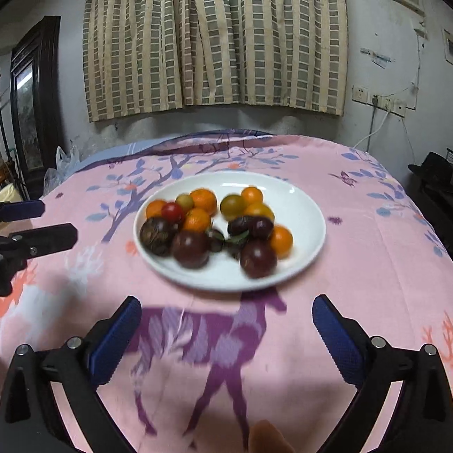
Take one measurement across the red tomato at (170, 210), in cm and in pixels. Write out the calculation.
True span ≈ 2.8 cm
Opposite edges: (163, 206), (183, 218)
Apparent span = √((183 − 163)² + (218 − 206)²) = 23 px
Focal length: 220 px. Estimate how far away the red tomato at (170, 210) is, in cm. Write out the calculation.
Distance from the camera = focal length × true span ÷ apparent span = 220 × 2.8 ÷ 23 = 26.8 cm
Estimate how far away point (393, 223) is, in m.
0.290
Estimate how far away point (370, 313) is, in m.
0.183
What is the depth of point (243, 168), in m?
0.454
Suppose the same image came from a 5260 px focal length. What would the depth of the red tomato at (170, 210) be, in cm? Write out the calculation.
Distance from the camera = focal length × true span ÷ apparent span = 5260 × 2.8 ÷ 23 = 640.3 cm
